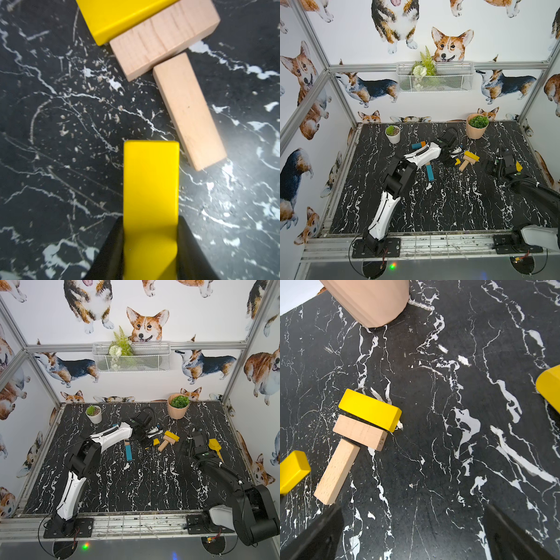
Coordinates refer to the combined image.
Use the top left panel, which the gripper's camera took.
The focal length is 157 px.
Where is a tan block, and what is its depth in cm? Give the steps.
Position in the image: (189, 111)
Endpoints: (167, 60), (211, 165)
Apparent span = sqrt((211 - 167)^2 + (165 - 60)^2) = 114 px
Actual span: about 7.5 cm
Depth = focal length * actual span / apparent span = 157 * 7.5 / 114 = 10.3 cm
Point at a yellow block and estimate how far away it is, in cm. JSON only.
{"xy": [150, 179], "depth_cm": 7.7}
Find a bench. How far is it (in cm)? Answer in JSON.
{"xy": [30, 145], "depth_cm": 11.9}
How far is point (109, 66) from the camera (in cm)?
12.0
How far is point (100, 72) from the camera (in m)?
0.12
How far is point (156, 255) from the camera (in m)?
0.08
